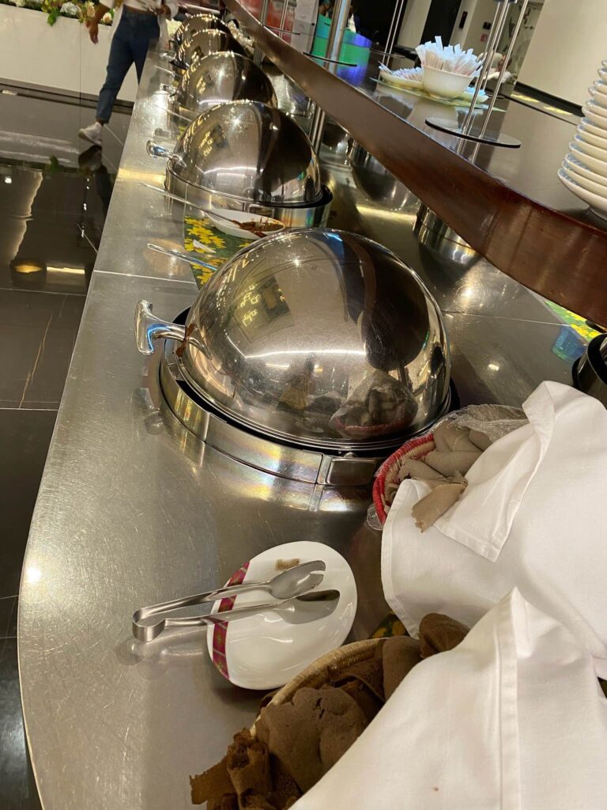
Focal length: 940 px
**What length does the chafing dish seen at (314, 342) have, in millimetres?**
About 463 millimeters

**Which thing is bigger actually, the serving tongs seen at (277, 588) or the white ceramic plate seen at (271, 633)?**
The serving tongs

**With the gripper opened to 19 millimeters, will the serving tongs seen at (277, 588) fit between the fingers?**
No

**closest to cam between the serving tongs seen at (277, 588) and the woven basket seen at (326, 669)?**
The woven basket

**Pick the farther one: the chafing dish seen at (314, 342) or the white ceramic plate seen at (271, 633).**
The chafing dish

